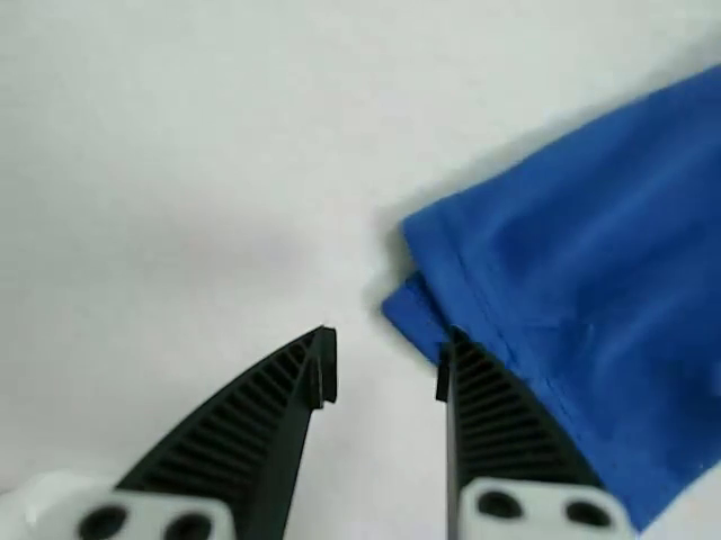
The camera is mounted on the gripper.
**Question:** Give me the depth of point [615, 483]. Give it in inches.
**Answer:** around 8.1 in

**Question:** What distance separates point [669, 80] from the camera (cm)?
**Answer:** around 15.6 cm

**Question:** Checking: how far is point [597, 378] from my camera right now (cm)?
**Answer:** around 19.1 cm

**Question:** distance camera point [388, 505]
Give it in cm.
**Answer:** around 21.8 cm

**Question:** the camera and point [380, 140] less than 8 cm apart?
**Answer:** no

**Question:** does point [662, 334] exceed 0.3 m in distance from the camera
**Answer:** no

